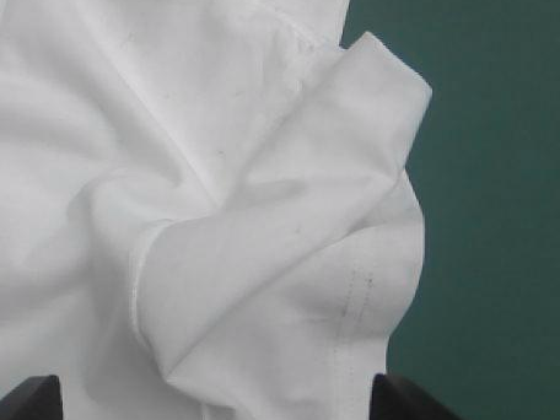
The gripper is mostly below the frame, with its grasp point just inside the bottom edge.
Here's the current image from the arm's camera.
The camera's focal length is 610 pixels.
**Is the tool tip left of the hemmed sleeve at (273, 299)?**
Yes

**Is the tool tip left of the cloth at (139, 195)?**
No

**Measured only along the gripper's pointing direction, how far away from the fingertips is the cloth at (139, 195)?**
13.8 centimeters.

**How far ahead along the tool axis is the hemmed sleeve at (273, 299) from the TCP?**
Something like 9.2 centimeters.

